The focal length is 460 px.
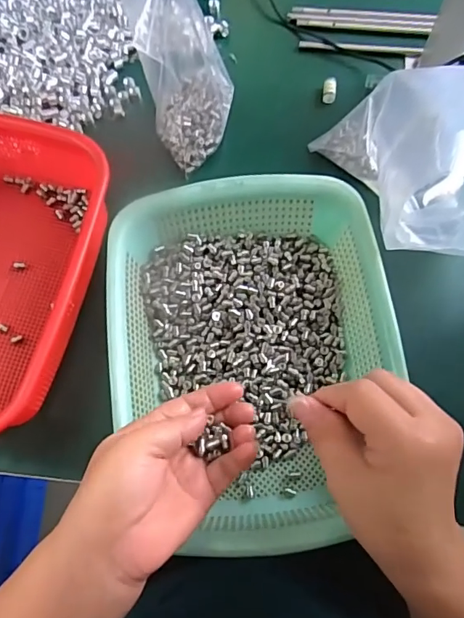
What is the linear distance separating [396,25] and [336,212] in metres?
0.276

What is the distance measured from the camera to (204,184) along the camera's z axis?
1.385 ft

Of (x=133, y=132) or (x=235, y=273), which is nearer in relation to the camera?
(x=235, y=273)

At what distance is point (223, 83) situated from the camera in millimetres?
542

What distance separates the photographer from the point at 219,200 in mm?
433

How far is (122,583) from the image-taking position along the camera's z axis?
242 millimetres

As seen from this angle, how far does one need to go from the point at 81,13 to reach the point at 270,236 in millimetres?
361

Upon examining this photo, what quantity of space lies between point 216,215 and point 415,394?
0.252m

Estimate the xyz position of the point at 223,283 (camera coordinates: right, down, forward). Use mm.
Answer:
(-8, -17, 439)

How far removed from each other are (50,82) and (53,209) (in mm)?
157

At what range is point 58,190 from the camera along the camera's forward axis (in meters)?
0.504

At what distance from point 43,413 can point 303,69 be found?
47.3cm

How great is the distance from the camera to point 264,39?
0.597 metres

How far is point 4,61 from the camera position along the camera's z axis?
21.90 inches

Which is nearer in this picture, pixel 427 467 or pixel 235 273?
pixel 427 467

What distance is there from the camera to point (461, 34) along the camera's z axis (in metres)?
0.478

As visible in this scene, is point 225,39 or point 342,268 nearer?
point 342,268

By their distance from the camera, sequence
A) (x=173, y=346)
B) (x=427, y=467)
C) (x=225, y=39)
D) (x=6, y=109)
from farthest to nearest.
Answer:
(x=225, y=39), (x=6, y=109), (x=173, y=346), (x=427, y=467)

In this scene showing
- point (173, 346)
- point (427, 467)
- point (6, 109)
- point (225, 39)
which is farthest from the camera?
point (225, 39)

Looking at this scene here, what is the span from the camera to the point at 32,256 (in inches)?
18.81

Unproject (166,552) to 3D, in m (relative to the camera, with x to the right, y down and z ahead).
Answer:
(-0.038, 0.145, 0.253)

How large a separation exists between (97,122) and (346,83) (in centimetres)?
28.0

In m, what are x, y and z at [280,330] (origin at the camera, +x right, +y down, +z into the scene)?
(0.044, 0.025, 0.421)
